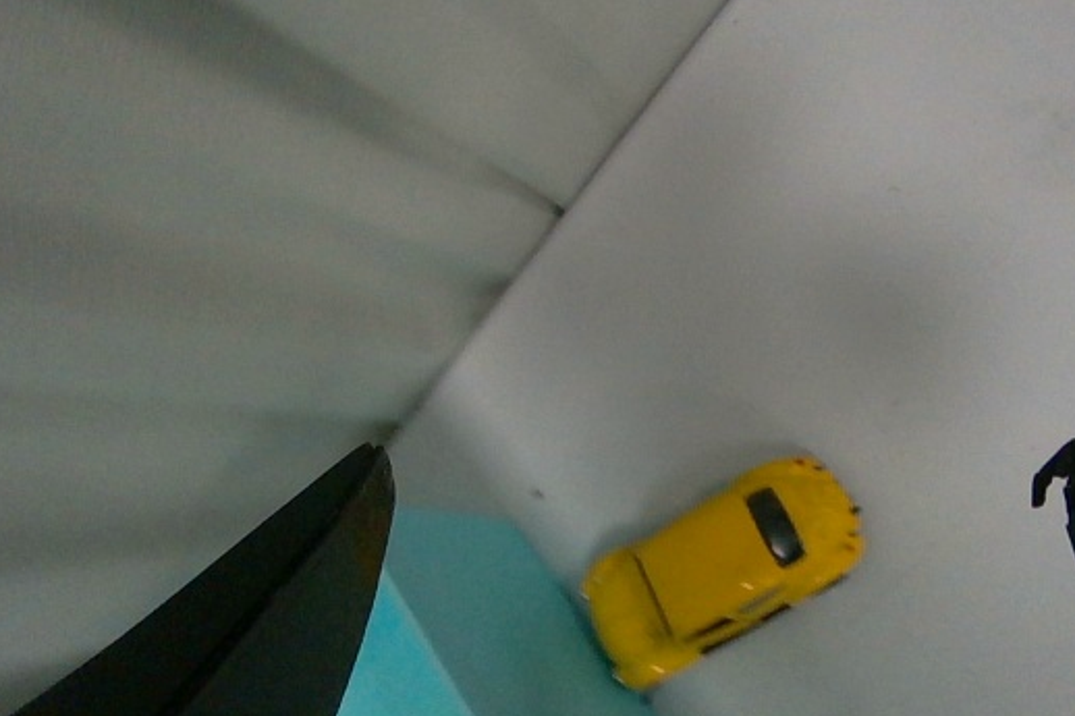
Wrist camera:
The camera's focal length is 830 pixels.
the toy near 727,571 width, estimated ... 45 millimetres
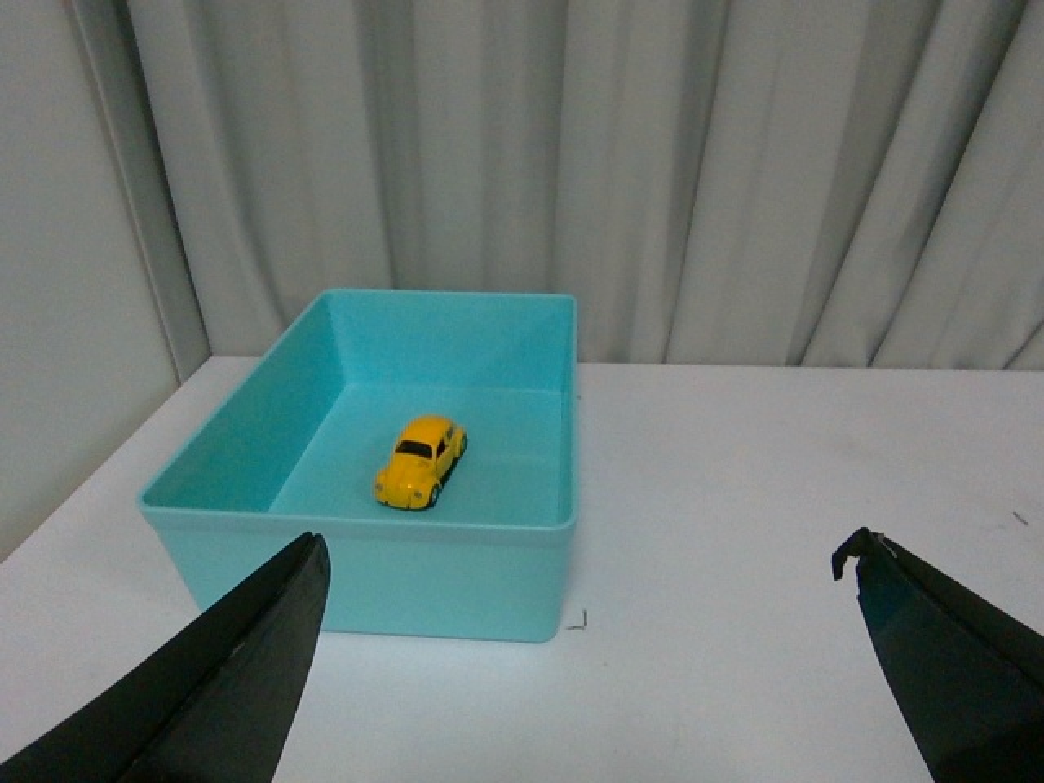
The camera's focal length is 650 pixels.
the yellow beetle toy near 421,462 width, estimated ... 42 millimetres
